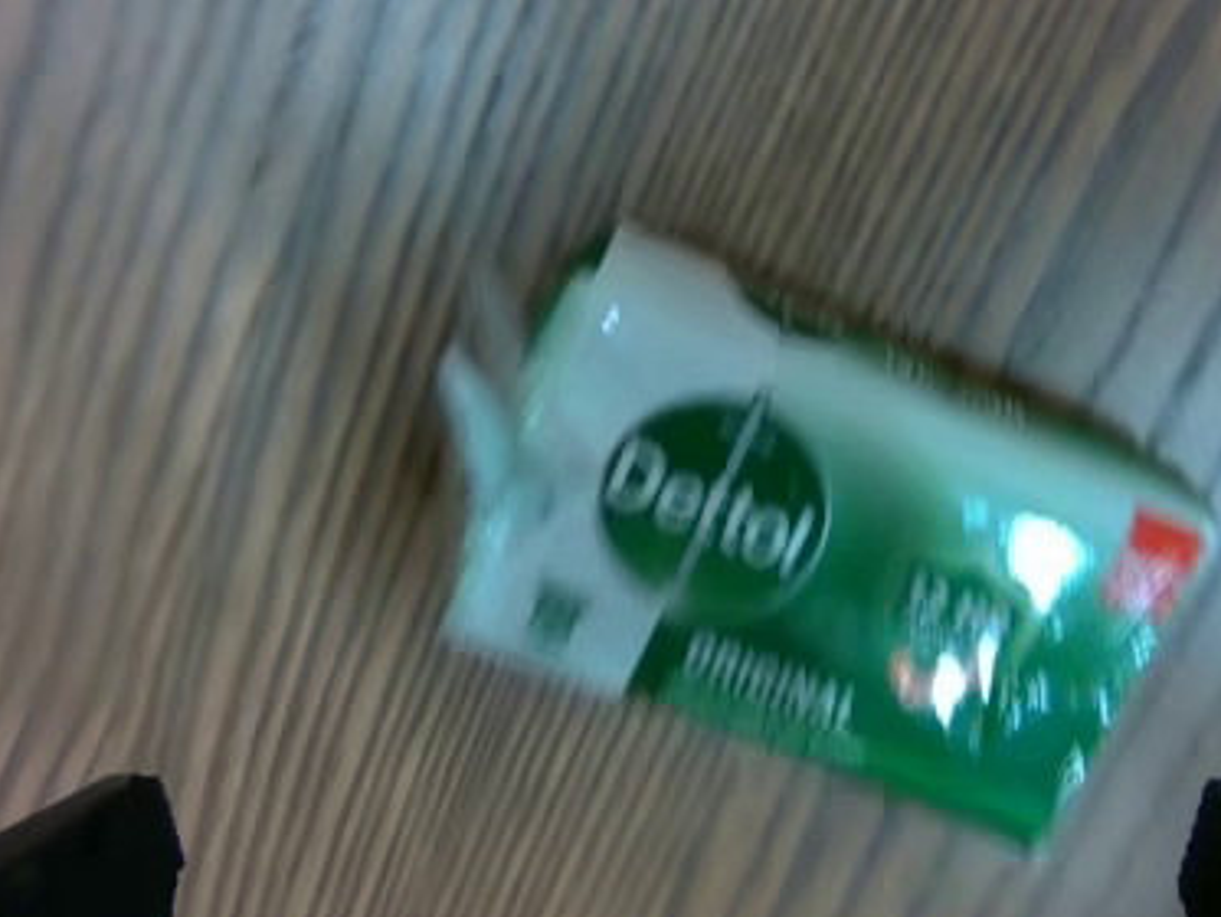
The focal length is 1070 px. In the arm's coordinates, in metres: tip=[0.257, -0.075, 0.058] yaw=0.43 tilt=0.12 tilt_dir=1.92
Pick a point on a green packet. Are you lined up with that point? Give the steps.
Green packet: pixel (816, 542)
Going straight down, the gripper lands at: (662, 631)
Offset right in the image ≈ 0.019 m
Offset up in the image ≈ 0.012 m
Image right, in the arm's axes = (cos(yaw), sin(yaw)) = (cos(0.43), sin(0.43)) = (0.909, 0.417)
Image up, in the arm's axes = (-sin(yaw), cos(yaw)) = (-0.417, 0.909)
Move = offset right · image right + offset up · image up = 0.019 · (0.909, 0.417) + 0.012 · (-0.417, 0.909) = (0.012, 0.019) m
New position = tip + move = (0.257, -0.075) + (0.012, 0.019) = (0.269, -0.056) m
Length of the move = √(0.012² + 0.019²) = 0.022 m
Lined up (within 0.02 m)? 0.022 ≥ 0.02, so no
